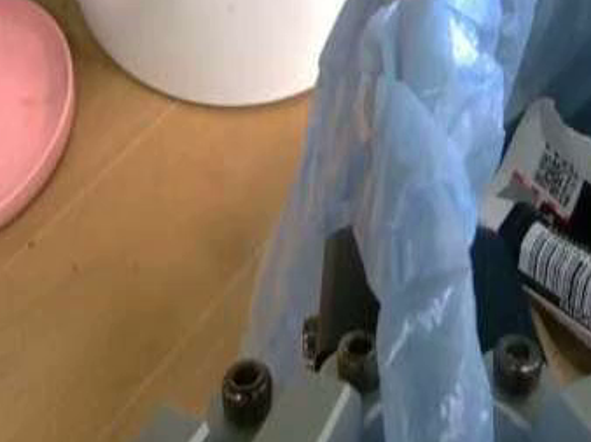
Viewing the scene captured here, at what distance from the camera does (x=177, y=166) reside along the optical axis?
20.12 inches

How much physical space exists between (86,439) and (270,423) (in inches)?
15.28

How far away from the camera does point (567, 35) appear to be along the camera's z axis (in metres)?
0.195

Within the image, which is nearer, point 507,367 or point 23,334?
point 507,367

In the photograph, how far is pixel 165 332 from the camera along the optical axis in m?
0.455

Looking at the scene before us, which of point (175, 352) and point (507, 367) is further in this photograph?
point (175, 352)

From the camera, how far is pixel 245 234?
19.09 inches

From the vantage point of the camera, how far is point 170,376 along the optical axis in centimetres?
44.3

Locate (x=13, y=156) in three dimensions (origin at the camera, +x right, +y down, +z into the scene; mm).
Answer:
(-234, -41, 500)

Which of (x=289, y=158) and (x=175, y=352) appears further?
(x=289, y=158)

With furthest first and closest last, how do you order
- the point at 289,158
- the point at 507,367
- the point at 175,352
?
the point at 289,158
the point at 175,352
the point at 507,367

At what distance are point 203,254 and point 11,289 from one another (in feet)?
0.494

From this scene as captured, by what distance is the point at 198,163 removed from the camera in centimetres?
51.2

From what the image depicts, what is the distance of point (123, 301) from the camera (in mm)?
467

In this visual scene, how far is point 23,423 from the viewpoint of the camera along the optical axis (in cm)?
43.6

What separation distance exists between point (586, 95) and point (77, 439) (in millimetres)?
381

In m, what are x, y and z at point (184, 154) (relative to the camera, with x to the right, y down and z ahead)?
(-0.096, -0.044, 0.515)

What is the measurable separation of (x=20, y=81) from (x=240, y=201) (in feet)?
0.696

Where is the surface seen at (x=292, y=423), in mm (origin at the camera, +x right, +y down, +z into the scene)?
(0, 22, 81)

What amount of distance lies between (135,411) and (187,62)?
0.218 metres

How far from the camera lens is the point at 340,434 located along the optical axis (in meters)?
0.082

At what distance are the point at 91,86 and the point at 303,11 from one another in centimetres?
21.4

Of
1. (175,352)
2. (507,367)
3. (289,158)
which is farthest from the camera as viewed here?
(289,158)
